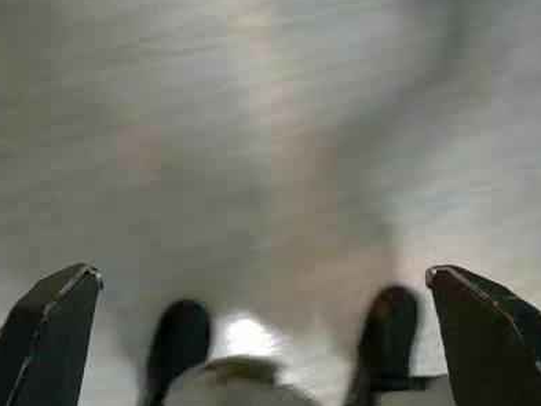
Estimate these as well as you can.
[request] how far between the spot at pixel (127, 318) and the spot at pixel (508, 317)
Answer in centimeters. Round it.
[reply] Just about 58 centimeters.
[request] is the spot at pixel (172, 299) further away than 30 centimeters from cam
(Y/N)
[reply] Y.
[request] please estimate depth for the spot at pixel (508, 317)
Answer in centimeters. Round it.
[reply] Roughly 9 centimeters from the viewpoint.
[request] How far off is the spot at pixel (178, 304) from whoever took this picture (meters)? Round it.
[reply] 0.63 meters, roughly.
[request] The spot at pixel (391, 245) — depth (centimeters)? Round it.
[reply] The depth is 70 centimeters.
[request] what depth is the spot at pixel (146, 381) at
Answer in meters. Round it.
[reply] The depth is 0.62 meters.
